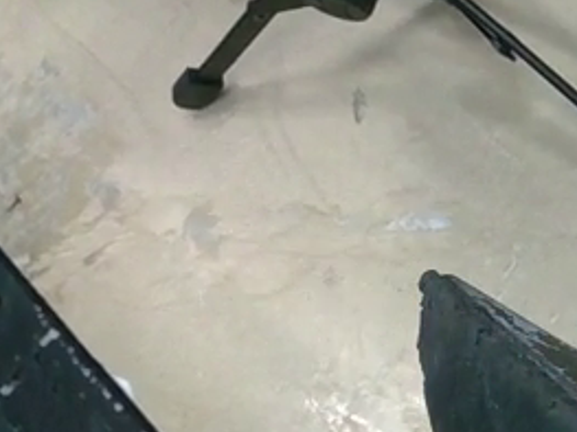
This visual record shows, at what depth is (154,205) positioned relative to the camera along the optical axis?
1.258ft

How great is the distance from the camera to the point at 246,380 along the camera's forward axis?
0.337m

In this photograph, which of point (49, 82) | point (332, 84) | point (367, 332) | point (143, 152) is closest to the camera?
point (367, 332)

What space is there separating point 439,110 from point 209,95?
0.096m

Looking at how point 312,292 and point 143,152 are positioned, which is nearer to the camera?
point 312,292

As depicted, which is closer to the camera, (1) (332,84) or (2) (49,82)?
(1) (332,84)

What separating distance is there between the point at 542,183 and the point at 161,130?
6.51 inches

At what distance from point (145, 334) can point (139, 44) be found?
0.129m

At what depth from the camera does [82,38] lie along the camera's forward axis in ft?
1.433

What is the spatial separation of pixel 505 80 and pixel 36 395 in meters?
0.228

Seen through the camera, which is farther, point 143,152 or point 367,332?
point 143,152

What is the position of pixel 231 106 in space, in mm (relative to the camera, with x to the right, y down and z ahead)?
(-23, -43, 371)

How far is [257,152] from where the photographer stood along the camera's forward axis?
357 mm

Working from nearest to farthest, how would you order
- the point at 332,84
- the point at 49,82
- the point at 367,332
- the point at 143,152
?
the point at 367,332, the point at 332,84, the point at 143,152, the point at 49,82

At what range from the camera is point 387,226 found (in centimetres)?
31.7

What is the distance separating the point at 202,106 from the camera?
1.218 feet

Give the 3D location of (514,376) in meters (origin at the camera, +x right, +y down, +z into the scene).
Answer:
(0.025, 0.018, 0.111)

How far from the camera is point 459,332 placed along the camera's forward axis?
0.132m

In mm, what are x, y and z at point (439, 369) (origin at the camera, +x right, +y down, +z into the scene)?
(22, 22, 143)

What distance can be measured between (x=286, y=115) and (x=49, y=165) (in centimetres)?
13.4

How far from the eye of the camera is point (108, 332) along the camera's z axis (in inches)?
15.08

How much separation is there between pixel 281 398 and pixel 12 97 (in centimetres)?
22.4

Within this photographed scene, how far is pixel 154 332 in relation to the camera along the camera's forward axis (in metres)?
0.368
